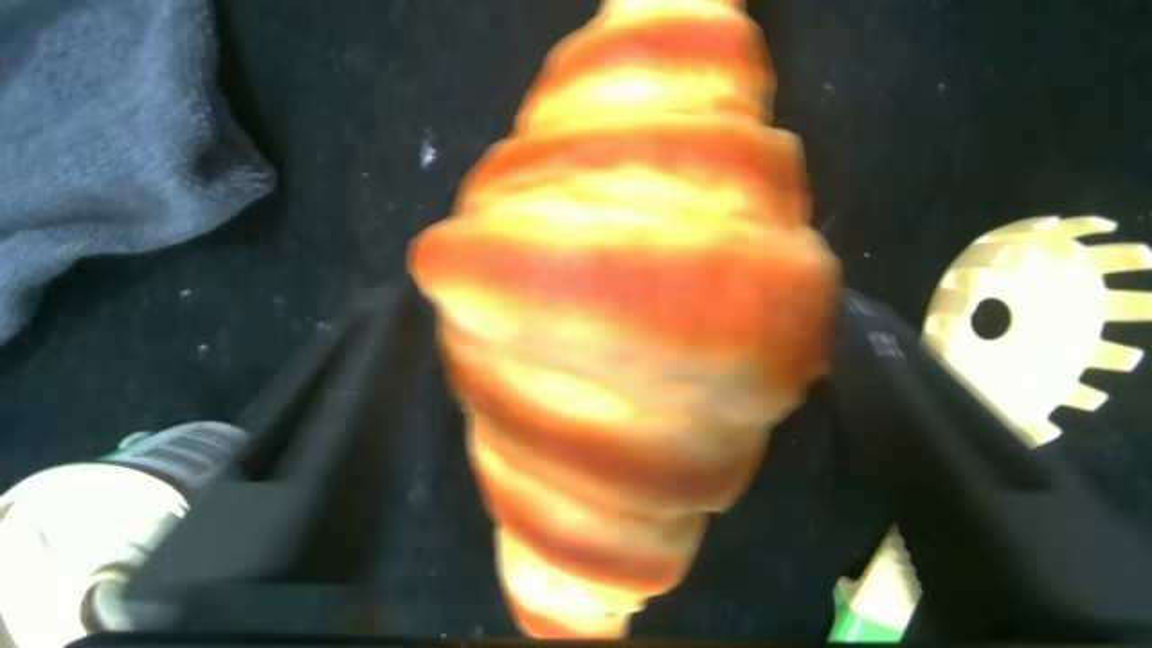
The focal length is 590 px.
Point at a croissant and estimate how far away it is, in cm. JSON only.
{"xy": [625, 270], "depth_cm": 9.4}
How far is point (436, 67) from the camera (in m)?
0.131
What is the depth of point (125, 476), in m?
0.118
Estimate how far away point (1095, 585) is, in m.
0.069
